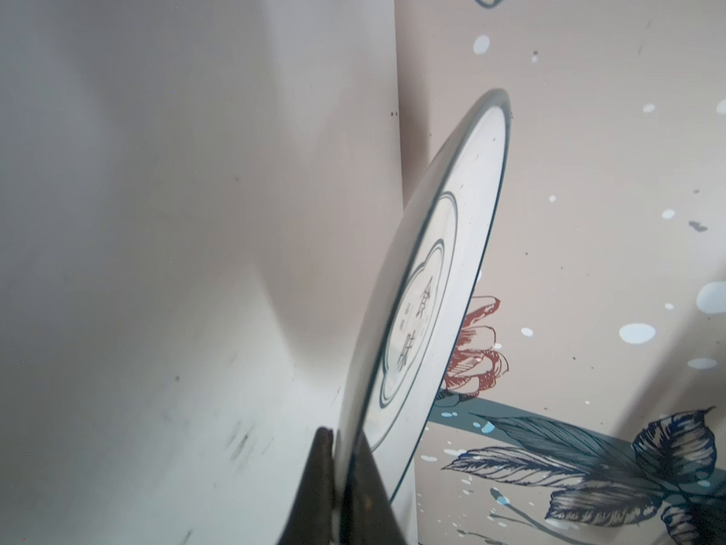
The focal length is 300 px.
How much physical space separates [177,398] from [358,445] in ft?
0.199

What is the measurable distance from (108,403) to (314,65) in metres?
0.138

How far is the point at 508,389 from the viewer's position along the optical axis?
39.4 centimetres

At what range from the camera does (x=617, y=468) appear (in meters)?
0.401

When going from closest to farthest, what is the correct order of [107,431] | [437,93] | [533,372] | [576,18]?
[107,431] < [576,18] < [437,93] < [533,372]

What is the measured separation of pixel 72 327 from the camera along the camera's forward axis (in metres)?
0.066

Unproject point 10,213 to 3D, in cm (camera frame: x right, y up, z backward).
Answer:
(-6.9, 1.1, -5.3)

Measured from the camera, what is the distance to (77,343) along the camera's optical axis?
0.220 ft

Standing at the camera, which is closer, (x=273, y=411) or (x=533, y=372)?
(x=273, y=411)

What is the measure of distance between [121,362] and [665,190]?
0.315 meters

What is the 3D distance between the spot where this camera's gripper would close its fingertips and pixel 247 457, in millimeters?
63

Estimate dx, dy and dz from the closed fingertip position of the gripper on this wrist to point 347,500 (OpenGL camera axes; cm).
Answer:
(0.5, -0.1, 2.2)

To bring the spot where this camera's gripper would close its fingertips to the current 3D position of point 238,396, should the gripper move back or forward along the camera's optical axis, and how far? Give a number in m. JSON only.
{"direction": "forward", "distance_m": 0.027}

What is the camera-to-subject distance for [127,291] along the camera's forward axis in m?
0.076

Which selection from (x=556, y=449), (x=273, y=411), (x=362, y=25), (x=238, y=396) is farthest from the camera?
(x=556, y=449)

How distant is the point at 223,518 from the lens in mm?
124

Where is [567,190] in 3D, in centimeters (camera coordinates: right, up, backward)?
(15.3, 5.9, -24.4)

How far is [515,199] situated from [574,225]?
1.88 inches

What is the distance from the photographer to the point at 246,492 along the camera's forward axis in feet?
0.446

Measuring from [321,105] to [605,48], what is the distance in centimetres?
17.8

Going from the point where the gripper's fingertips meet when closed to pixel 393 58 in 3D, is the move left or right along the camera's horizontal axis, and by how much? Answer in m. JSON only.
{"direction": "right", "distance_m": 0.029}

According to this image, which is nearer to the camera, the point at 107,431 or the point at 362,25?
the point at 107,431

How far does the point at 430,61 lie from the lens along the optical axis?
0.734ft

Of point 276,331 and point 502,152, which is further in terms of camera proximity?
point 502,152

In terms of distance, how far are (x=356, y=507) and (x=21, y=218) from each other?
88 mm

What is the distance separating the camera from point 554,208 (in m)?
0.255

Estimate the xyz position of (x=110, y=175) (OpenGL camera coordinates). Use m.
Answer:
(-0.061, 0.022, -0.068)
